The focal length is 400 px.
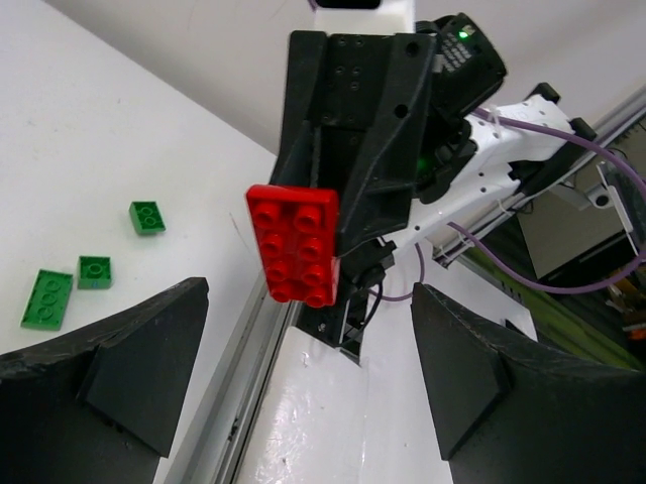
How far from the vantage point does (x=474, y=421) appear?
8.7 centimetres

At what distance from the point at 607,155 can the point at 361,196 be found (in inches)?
16.19

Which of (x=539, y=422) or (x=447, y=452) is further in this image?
(x=447, y=452)

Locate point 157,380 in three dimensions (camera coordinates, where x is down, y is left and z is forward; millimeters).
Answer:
(37, 45, 107)

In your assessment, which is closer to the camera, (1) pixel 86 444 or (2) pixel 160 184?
(1) pixel 86 444

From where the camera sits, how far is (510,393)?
0.232ft

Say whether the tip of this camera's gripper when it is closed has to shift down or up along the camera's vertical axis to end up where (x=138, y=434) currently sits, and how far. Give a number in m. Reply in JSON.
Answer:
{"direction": "down", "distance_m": 0.030}

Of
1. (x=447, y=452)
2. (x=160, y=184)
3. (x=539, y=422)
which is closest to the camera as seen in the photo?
(x=539, y=422)

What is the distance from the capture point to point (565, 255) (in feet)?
10.521

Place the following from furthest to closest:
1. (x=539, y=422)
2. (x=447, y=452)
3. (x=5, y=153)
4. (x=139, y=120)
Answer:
(x=139, y=120) > (x=5, y=153) > (x=447, y=452) > (x=539, y=422)

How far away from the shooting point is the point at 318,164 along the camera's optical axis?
235 millimetres

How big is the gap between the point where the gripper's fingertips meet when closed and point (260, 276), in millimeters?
451

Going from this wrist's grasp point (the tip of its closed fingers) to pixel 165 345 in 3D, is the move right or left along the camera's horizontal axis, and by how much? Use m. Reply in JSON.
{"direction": "left", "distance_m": 0.039}

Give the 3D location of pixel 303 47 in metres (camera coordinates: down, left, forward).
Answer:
(-0.107, 0.011, 0.213)

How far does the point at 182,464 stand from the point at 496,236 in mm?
3443

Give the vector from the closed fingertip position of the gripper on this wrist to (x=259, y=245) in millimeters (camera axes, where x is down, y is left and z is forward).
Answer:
(-17, 20, 12)

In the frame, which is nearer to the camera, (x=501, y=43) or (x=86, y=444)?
(x=86, y=444)

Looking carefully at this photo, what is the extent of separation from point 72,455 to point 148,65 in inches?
33.81

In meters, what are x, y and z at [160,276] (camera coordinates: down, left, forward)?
(0.039, 0.204, 0.498)

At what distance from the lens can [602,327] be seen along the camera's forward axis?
141.48 inches

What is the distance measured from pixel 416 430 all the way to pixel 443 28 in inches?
20.79

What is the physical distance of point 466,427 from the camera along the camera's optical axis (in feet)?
0.299

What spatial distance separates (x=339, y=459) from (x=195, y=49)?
727mm

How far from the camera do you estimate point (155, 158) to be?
0.611 meters

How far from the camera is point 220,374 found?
47.0cm

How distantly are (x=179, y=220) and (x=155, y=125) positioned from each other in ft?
0.653

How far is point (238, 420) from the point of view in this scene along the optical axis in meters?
0.462
